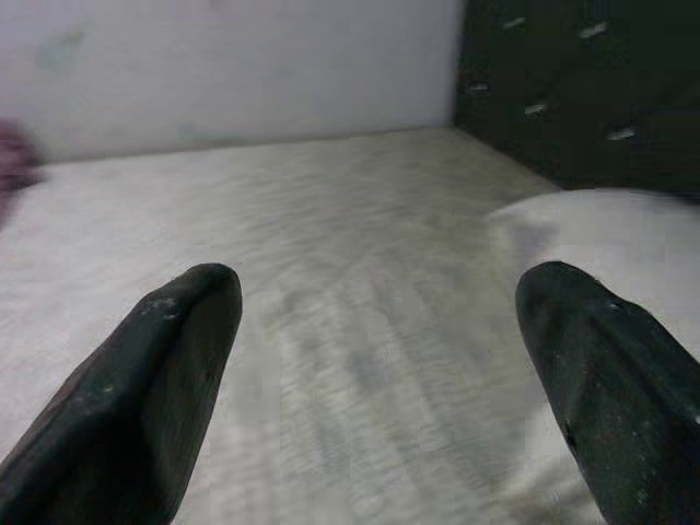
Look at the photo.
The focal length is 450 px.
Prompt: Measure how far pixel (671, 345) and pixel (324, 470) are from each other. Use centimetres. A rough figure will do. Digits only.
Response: 47

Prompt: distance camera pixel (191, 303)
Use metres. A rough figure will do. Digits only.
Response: 0.08

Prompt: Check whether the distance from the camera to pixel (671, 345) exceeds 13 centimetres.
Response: No.

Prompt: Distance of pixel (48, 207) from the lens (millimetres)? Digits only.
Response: 988

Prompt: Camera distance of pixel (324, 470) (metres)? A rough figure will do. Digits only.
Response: 0.48

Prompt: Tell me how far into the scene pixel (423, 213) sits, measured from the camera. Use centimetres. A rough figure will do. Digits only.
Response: 96

